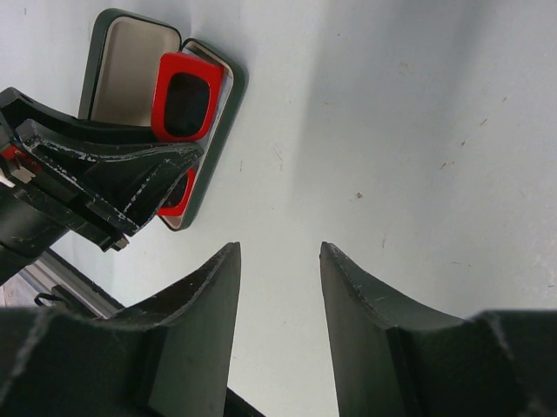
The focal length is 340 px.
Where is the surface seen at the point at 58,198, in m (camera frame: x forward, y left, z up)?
(0.198, 0.132, 0.007)

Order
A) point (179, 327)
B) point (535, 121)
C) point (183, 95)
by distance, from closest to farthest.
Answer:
point (179, 327)
point (535, 121)
point (183, 95)

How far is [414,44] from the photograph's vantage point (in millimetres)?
195

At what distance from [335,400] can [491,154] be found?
0.23 m

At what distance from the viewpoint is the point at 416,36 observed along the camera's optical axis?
0.635 ft

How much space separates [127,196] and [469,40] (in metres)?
0.23

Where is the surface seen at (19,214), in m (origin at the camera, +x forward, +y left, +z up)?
(0.197, 0.154, -0.002)

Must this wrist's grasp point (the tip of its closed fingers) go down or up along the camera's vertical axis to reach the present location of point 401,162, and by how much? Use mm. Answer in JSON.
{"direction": "up", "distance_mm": 47}

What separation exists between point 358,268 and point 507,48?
151 mm

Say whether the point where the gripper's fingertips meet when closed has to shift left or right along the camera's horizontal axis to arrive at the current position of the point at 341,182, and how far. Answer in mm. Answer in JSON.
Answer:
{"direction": "right", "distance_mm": 42}

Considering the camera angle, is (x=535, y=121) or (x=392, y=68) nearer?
(x=535, y=121)

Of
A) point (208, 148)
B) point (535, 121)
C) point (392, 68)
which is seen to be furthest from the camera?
point (208, 148)

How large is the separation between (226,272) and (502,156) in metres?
0.16

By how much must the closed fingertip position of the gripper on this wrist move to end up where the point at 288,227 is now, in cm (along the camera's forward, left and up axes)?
(12.1, -0.6, 0.4)

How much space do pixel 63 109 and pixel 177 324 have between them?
450mm

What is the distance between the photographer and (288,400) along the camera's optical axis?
1.027 ft

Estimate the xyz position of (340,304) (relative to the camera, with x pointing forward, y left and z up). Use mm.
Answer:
(99, -17, -27)

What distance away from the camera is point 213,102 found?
25.6 cm

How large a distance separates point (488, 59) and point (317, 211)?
0.454ft

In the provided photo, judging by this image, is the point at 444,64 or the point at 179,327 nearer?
the point at 179,327

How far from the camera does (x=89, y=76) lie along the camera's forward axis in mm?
233

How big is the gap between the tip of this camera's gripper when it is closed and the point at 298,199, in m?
0.11

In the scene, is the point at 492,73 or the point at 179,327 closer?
the point at 179,327

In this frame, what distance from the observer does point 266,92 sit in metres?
0.25

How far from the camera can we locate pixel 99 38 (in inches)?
8.60

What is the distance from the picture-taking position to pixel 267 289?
29.6 cm

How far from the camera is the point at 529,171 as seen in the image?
0.587 ft
